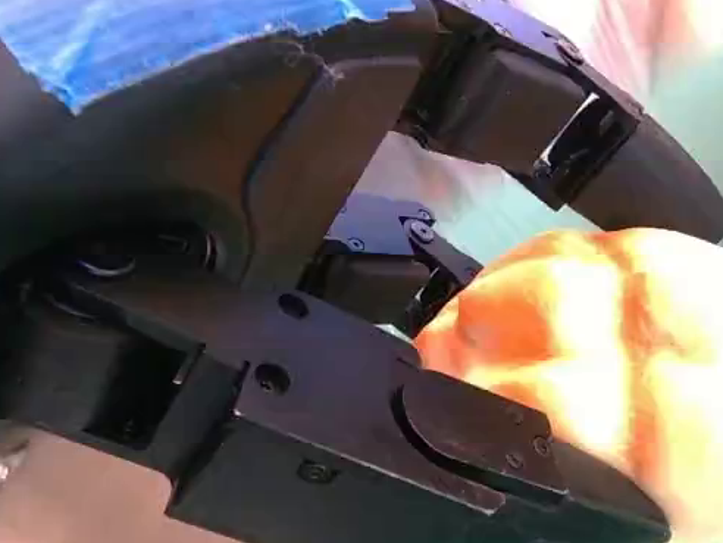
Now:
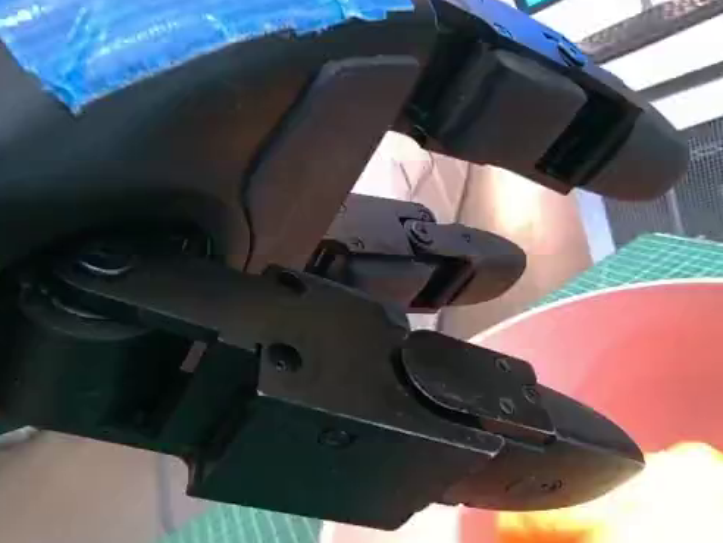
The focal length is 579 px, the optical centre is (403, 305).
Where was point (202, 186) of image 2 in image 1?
on the gripper
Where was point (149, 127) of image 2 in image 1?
on the gripper
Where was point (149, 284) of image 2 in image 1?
on the gripper
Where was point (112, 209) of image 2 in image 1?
on the gripper
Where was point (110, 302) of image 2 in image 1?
on the gripper
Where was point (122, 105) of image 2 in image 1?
on the gripper
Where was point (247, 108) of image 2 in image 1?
on the gripper
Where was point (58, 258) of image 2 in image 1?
on the gripper
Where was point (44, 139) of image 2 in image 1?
on the gripper
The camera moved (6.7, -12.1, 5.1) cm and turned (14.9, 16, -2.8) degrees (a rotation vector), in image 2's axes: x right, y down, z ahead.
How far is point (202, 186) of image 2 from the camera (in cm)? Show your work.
In image 1: it moves with the camera, so can't triangulate
Depth by eye ≈ 6.3 cm
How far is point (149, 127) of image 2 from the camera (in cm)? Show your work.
In image 1: it moves with the camera, so can't triangulate
Depth by eye ≈ 5.4 cm
